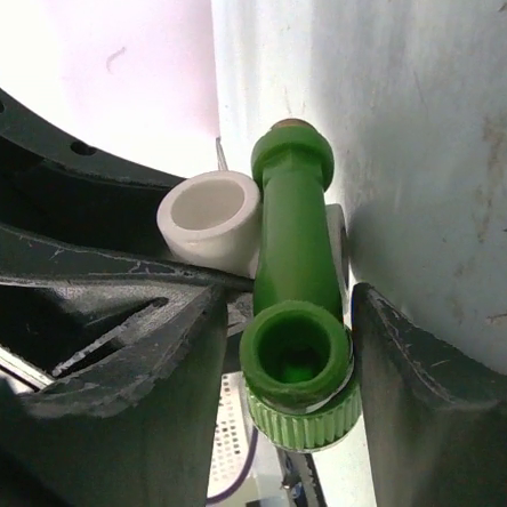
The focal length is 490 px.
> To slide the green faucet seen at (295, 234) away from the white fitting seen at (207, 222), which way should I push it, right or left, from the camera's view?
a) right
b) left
a)
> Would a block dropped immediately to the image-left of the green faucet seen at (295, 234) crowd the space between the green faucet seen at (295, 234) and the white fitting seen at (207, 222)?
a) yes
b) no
a)
